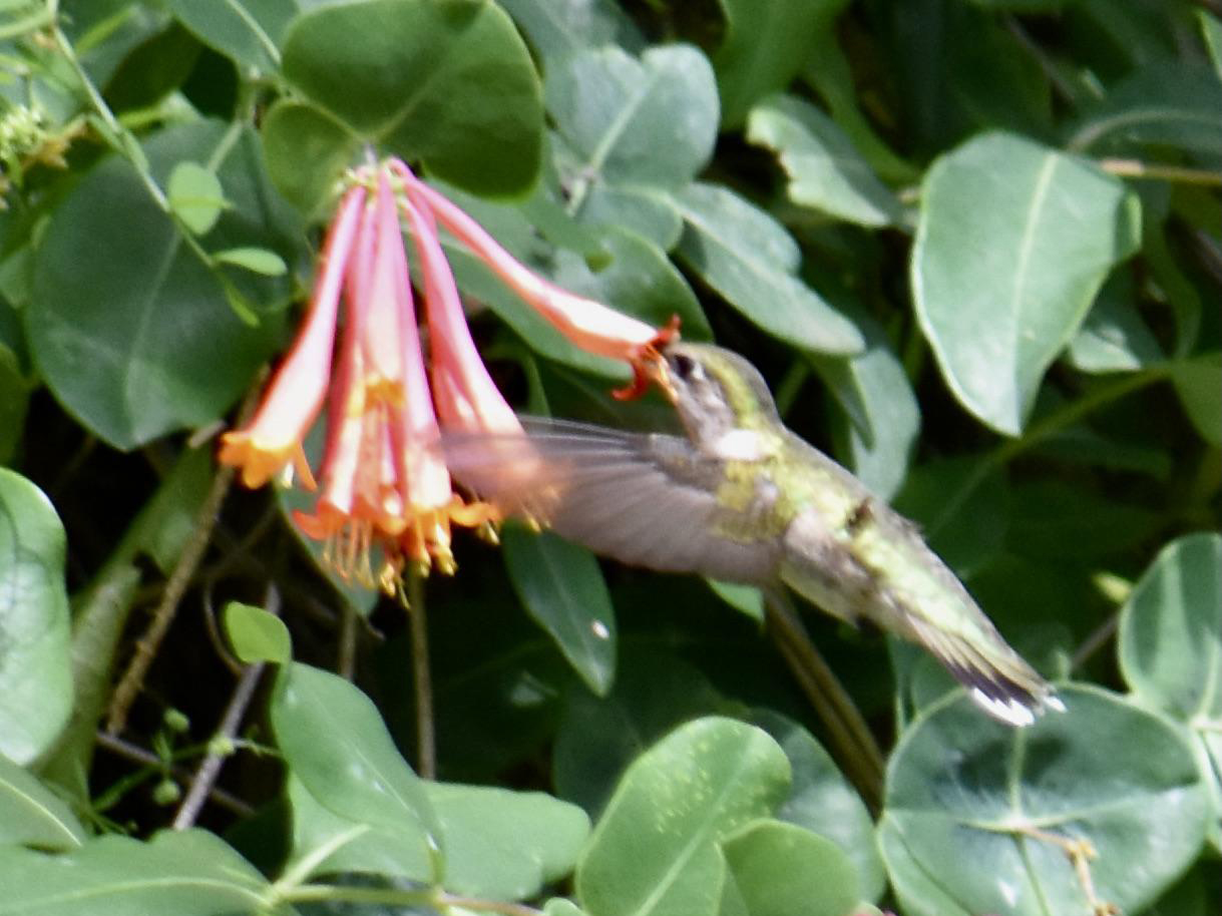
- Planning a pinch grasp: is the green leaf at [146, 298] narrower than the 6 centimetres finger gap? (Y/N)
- Y
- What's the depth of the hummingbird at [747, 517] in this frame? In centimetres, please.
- 35.7 centimetres
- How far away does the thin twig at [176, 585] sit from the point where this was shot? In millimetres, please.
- 344 millimetres
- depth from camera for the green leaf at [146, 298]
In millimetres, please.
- 331 millimetres
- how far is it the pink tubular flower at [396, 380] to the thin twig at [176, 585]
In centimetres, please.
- 5.3 centimetres
